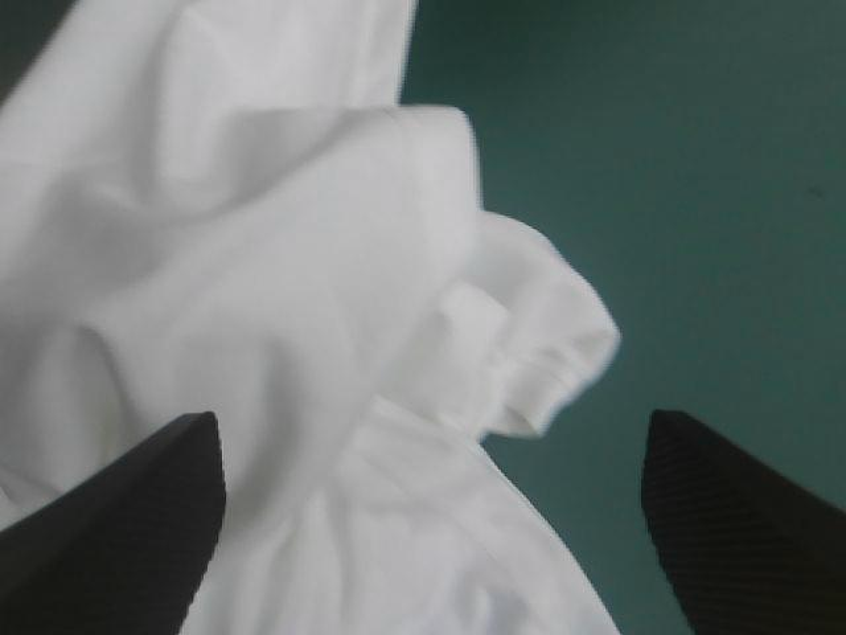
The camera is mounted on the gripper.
Question: left or right of the gripper, the sleeve @ (557, 356)? Tell me briefly.
Answer: Right, that's it.

Question: How far in the gripper's pointing direction does the sleeve @ (557, 356) lie beyond the fingertips? No need to be exact. Tell me briefly.
Answer: 11 centimeters in the pointing direction.

